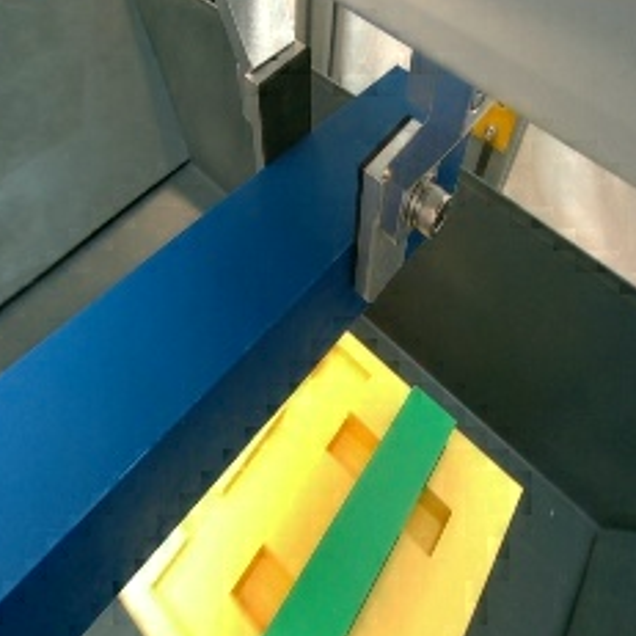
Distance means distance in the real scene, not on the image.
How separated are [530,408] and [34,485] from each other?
0.387 meters

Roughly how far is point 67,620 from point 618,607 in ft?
1.238

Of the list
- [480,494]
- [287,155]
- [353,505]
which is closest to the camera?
[287,155]

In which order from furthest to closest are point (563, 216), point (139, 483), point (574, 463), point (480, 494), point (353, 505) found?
point (563, 216) → point (574, 463) → point (480, 494) → point (353, 505) → point (139, 483)

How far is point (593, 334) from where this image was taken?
1.078 feet

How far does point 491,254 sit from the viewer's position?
35.5 cm

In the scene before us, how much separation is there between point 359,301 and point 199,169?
460mm

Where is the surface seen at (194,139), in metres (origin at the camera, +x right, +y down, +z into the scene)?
(-0.156, -0.170, 0.535)

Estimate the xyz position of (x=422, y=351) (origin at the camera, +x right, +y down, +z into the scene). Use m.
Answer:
(0.104, 0.025, 0.432)

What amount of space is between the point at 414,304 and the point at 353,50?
228 mm

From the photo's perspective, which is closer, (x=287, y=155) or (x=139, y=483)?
(x=139, y=483)

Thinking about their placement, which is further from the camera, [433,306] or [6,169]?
[6,169]

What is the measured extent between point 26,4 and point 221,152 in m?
0.234

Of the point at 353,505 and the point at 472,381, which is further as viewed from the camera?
the point at 472,381

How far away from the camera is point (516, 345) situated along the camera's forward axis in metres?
0.370

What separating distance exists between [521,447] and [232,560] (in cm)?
27.1

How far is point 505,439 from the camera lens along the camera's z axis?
40.7 cm

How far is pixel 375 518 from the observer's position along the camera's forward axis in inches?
11.22

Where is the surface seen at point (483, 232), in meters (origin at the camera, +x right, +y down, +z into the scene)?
(0.134, -0.052, 0.352)

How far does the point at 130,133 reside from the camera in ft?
1.667

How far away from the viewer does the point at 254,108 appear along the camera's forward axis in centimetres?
12.8

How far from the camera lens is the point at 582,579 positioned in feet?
1.172

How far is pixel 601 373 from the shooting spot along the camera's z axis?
13.19 inches
